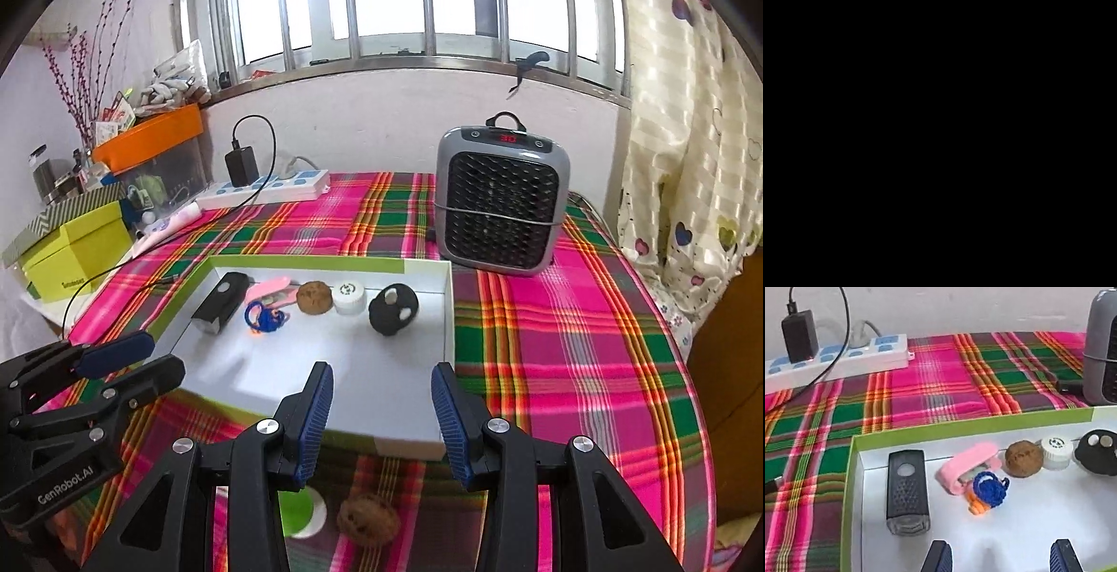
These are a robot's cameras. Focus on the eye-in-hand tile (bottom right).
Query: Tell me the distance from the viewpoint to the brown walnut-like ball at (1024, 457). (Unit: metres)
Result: 0.226
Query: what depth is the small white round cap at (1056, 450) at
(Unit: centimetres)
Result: 23.3
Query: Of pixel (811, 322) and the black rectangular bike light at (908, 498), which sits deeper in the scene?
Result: pixel (811, 322)
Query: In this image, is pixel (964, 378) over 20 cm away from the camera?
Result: Yes.
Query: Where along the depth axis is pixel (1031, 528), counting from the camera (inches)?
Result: 7.8
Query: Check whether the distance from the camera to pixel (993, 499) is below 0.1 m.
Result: No.
